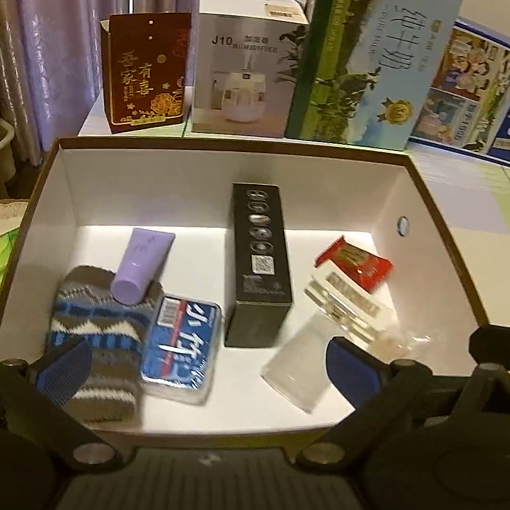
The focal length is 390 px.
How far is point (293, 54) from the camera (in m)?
0.448
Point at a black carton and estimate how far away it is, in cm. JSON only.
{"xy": [260, 264], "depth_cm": 30.1}
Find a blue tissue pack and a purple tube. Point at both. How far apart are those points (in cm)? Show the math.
Blue tissue pack: at (179, 342), depth ≈ 30.6 cm
Purple tube: at (143, 264), depth ≈ 34.3 cm
Offset in the image plane ≈ 7.0 cm
Depth offset = 34.3 - 30.6 = 3.7 cm
Distance = √(offset in the image plane² + depth offset²) = √(7.0² + 3.7²) = 7.9 cm
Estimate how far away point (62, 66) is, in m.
1.341
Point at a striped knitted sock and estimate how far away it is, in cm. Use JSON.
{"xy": [93, 327], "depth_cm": 30.6}
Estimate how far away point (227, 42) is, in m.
0.437
